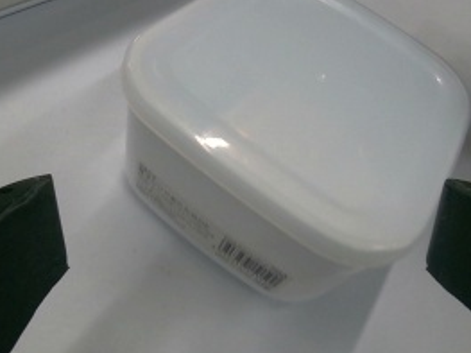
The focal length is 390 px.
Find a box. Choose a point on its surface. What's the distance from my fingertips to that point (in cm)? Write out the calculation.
Where the fingertips would meet: pixel (255, 207), depth ≈ 11.2 cm
Box: pixel (292, 135), depth ≈ 12.5 cm
Forward = object depth - fingertip depth = 12.5 - 11.2 = 1.3 cm
Right of the fingertips ≈ 1.3 cm
Down from the fingertips ≈ -2.3 cm
Total distance = √(forward² + right² + down²) = √(1.3² + 1.3² + (-2.3)²) = 2.9 cm
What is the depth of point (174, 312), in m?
0.149
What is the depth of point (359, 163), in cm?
12.6
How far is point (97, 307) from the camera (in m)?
0.143
